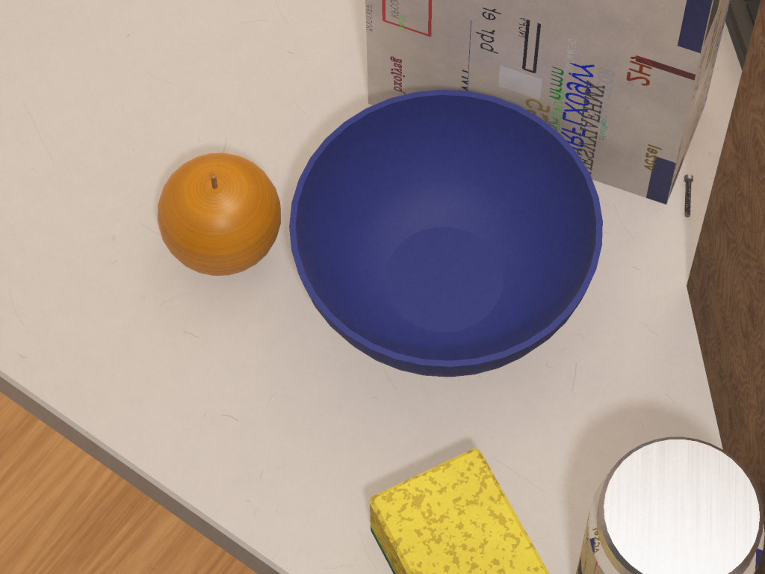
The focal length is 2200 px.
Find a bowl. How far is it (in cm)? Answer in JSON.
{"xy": [445, 232], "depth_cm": 108.5}
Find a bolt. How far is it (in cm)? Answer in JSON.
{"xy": [688, 194], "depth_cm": 109.4}
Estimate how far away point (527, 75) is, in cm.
104.0
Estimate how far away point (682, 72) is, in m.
0.988
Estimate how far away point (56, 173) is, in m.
1.107
